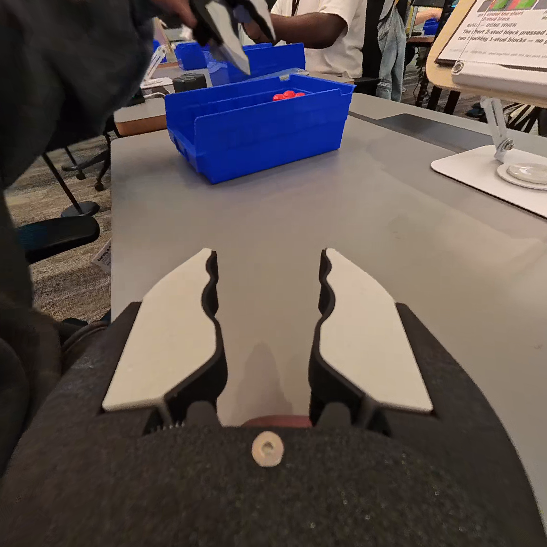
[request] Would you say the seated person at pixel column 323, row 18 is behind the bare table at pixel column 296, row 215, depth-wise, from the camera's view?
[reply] Yep.
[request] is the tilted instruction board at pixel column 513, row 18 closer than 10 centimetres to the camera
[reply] Nope.
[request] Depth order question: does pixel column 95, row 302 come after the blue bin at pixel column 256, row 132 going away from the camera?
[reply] Yep.
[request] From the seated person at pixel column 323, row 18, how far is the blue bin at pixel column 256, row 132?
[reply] 1006 millimetres.
